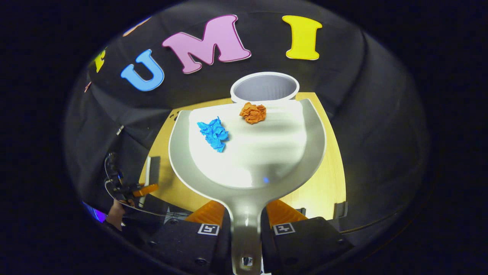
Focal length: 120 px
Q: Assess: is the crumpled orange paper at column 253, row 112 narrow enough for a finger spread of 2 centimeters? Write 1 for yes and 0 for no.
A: 0
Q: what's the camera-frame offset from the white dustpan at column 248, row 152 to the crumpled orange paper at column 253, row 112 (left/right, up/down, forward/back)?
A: Right 1 centimeter, then up 6 centimeters, then forward 1 centimeter.
